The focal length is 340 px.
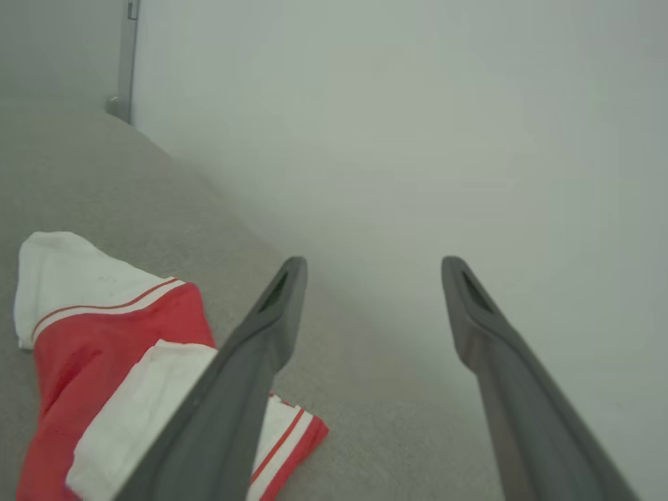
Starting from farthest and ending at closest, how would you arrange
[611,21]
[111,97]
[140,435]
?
[111,97]
[611,21]
[140,435]

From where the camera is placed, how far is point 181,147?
0.832m

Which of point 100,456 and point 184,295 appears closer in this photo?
point 100,456

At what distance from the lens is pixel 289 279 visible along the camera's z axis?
101mm

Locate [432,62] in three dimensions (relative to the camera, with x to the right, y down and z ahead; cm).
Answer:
(13.6, -26.2, 45.2)

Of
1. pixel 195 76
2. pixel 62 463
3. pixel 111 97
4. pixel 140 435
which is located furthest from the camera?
pixel 111 97

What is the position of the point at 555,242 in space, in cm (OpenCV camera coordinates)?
(29.1, -1.1, 41.3)

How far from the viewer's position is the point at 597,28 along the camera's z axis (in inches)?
13.25

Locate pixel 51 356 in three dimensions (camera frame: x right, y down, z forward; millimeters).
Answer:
(-183, 69, 233)

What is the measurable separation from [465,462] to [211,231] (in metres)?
0.394

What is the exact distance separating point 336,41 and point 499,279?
446 mm

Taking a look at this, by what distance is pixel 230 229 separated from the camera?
0.477 meters

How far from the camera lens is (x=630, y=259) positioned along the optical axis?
0.368 meters

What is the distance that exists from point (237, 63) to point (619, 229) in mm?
691

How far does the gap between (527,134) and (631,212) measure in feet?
0.506

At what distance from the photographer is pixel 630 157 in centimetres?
34.7

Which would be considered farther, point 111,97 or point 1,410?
point 111,97

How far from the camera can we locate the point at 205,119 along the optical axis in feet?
2.487

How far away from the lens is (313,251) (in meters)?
0.660

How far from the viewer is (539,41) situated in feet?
1.222

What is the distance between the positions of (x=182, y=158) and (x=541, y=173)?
770mm

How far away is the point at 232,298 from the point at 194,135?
563 mm
